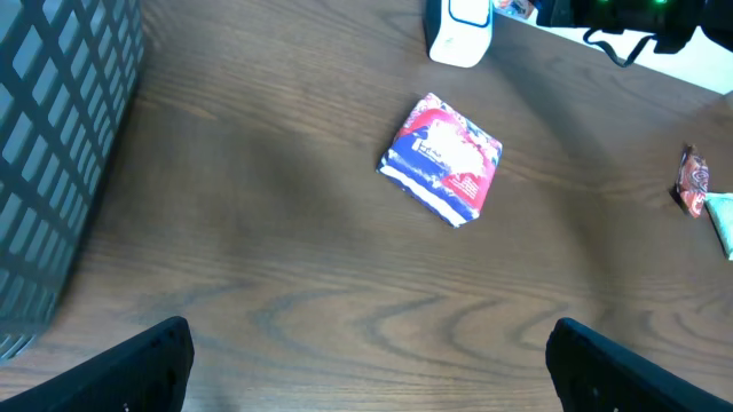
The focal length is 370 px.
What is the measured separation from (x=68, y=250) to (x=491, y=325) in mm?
447

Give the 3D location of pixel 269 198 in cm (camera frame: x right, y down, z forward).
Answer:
(-11.0, -0.9, 41.4)

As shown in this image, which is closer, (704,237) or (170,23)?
(170,23)

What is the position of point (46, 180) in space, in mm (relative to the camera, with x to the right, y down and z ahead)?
(-212, -17, 242)

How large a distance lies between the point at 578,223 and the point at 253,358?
19.93 inches

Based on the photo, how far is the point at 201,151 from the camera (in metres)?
0.404

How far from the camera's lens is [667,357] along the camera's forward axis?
0.549 m

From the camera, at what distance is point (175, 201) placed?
37.7 cm

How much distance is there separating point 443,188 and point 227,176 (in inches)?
9.88

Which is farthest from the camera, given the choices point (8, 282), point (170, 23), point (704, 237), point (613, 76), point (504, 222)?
point (613, 76)

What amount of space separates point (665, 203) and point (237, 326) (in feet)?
2.481

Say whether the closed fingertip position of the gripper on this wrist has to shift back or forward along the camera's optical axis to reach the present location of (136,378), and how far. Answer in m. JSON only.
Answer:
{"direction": "back", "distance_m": 0.021}

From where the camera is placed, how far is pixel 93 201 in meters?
0.349

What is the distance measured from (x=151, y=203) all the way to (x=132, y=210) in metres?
0.018

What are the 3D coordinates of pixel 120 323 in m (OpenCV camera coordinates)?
(-0.220, 0.104, 0.328)

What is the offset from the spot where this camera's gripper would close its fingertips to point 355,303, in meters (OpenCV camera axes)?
(-0.013, 0.073, 0.314)

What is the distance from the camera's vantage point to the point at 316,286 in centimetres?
40.0

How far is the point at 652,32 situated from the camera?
34.1cm

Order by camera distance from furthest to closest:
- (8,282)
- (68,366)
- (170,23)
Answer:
(170,23)
(68,366)
(8,282)

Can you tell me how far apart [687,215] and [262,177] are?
0.769 metres

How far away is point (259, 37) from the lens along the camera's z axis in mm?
481

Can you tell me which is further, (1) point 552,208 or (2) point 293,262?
(1) point 552,208

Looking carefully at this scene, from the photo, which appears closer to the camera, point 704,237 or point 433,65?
point 433,65

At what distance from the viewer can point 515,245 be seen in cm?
51.7

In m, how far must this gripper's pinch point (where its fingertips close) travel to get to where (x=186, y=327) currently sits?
0.046

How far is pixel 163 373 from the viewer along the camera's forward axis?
83 millimetres

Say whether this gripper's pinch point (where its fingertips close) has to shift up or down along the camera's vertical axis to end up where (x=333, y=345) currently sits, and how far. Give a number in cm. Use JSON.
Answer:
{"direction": "down", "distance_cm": 11.0}
